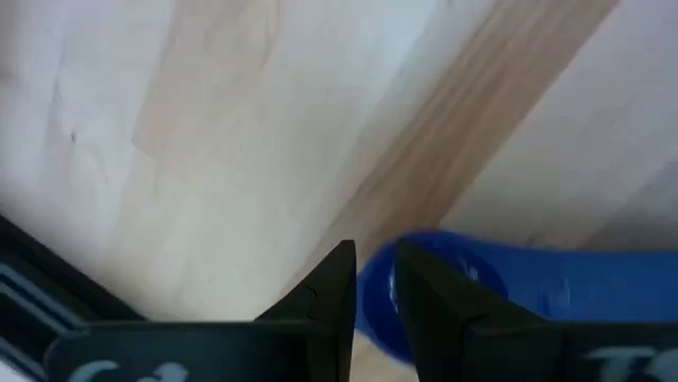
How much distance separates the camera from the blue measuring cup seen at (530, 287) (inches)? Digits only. 4.5
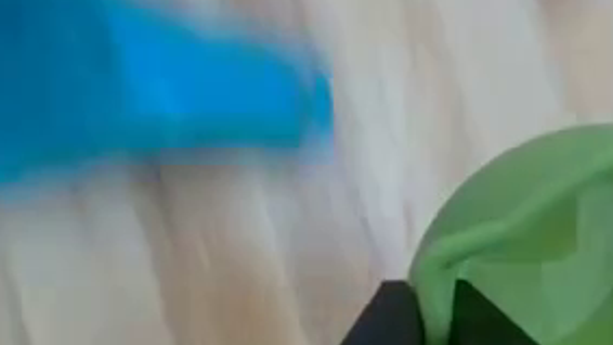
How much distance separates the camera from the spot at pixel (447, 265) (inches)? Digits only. 3.7
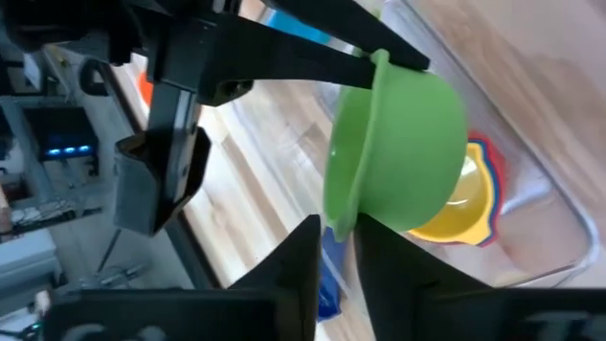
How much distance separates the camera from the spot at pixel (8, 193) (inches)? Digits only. 120.5
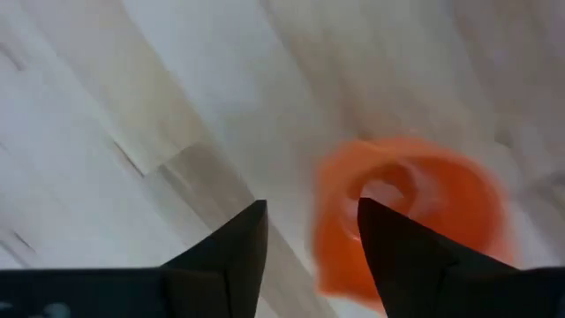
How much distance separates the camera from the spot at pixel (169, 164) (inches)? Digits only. 4.9
